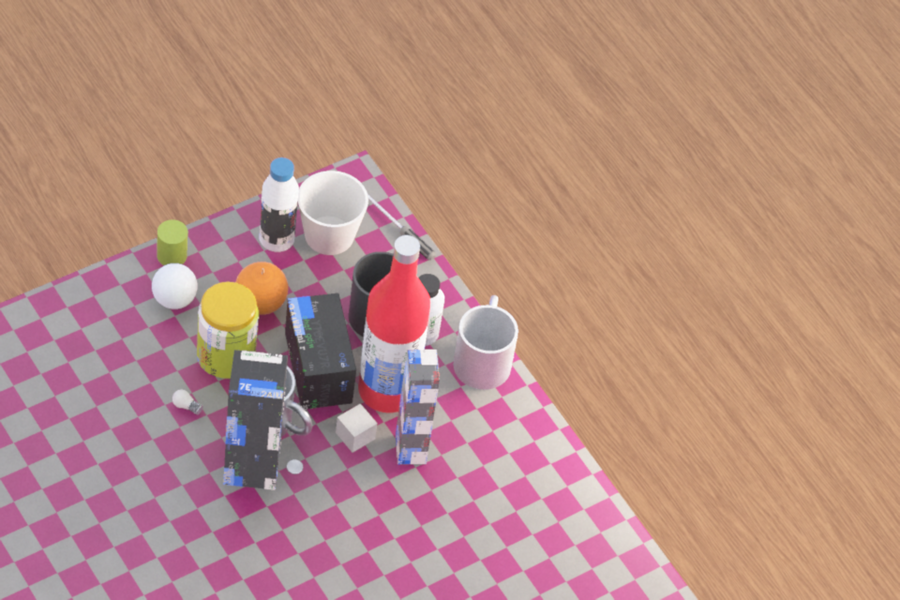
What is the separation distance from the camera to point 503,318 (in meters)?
3.652

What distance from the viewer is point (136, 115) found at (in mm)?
4657

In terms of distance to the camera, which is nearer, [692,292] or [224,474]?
[224,474]

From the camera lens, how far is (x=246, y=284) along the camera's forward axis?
3663 millimetres

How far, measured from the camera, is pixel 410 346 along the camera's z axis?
3.523m

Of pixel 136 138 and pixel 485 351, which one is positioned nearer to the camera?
pixel 485 351

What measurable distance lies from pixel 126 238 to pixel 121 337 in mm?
863

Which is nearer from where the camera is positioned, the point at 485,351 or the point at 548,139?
the point at 485,351

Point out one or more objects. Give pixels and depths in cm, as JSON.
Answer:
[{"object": "cup", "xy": [331, 210], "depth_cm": 379.8}, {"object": "block", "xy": [356, 427], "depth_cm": 357.4}]

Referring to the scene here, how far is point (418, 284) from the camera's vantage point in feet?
11.395

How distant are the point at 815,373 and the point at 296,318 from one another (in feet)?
3.799

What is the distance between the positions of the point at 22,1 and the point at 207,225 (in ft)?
3.746

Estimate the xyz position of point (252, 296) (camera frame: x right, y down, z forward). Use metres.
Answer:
(-0.245, -0.004, 3.577)

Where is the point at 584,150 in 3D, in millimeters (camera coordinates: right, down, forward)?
(220, -244, 4702)

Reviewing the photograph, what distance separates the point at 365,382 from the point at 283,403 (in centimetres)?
16.2

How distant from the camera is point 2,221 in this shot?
4507mm

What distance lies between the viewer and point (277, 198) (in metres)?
3.680

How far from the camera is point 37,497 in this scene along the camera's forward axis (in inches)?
138.31
